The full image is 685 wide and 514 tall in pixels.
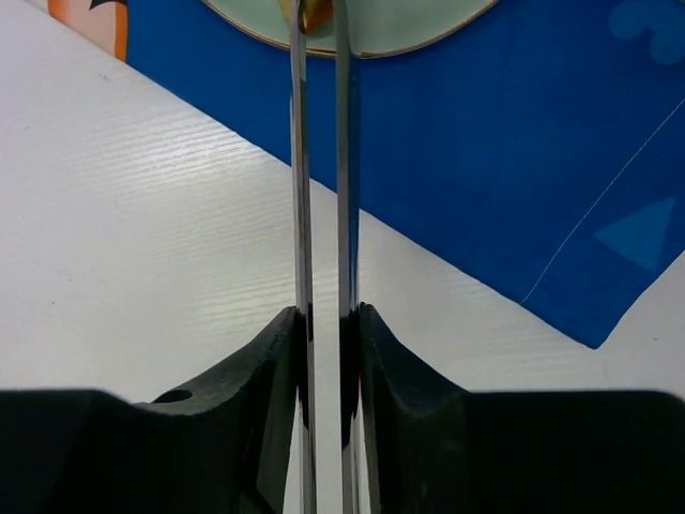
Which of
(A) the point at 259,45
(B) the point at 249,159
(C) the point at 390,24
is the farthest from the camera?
(B) the point at 249,159

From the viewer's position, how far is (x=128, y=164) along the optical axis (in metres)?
0.232

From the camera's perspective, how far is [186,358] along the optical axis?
0.266m

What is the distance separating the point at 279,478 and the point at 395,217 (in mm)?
144

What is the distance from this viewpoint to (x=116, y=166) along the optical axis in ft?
0.767

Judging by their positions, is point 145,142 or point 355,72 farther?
point 145,142

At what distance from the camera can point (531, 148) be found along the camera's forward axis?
199mm

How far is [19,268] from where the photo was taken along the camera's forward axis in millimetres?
263

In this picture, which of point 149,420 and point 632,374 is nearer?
point 149,420

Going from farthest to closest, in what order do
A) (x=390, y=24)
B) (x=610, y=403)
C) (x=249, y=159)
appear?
(x=249, y=159), (x=390, y=24), (x=610, y=403)

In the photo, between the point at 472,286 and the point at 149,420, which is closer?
the point at 149,420

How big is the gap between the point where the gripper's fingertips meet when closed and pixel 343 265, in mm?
77

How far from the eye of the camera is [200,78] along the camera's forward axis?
0.210 m

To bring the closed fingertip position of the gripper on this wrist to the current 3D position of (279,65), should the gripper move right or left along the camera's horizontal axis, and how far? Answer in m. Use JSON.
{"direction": "left", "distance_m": 0.026}

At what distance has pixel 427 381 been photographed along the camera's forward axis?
0.082 m

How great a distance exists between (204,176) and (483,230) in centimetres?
15.0

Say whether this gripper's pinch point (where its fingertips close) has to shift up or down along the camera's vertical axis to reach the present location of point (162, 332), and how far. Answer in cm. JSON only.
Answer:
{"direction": "down", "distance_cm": 2.6}

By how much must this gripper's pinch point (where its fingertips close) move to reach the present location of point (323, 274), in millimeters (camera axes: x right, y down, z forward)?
(-6, -11, 85)

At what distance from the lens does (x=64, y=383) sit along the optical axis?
11.28 inches

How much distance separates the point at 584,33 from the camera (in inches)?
7.17

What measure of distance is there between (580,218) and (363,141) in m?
0.113

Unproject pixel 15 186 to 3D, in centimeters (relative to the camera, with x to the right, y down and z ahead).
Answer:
(-19.3, -4.3, 24.6)

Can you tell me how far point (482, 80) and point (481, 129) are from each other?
0.070 feet

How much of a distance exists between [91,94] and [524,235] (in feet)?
0.780

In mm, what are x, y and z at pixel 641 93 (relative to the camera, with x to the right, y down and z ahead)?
(132, -74, 186)

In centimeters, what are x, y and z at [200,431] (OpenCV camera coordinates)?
(-1.7, 2.0, 5.0)

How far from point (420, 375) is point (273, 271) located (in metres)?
0.165
